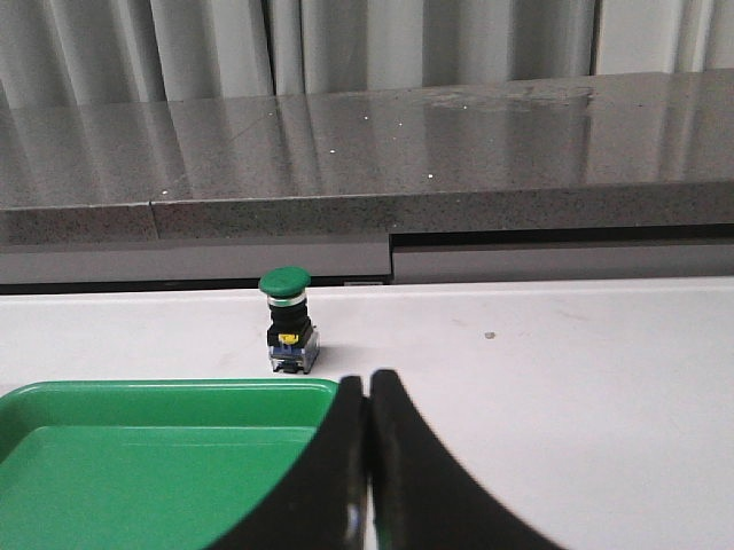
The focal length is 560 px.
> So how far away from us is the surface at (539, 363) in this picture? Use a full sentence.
The camera sees the surface at (539, 363) at a depth of 43.1 cm.
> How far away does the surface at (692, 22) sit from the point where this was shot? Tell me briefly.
The surface at (692, 22) sits 93.8 cm from the camera.
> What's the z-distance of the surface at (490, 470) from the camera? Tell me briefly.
The camera depth at the surface at (490, 470) is 34.1 cm.
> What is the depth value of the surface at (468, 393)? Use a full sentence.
The estimated depth of the surface at (468, 393) from the camera is 40.5 cm.
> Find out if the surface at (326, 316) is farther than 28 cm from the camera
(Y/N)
Y.
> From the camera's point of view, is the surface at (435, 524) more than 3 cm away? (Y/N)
Y.
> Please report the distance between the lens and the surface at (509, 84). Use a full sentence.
From the lens, the surface at (509, 84) is about 96.4 cm away.
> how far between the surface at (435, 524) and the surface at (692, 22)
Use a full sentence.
The surface at (692, 22) lies at a distance from the surface at (435, 524) of about 110.8 cm.
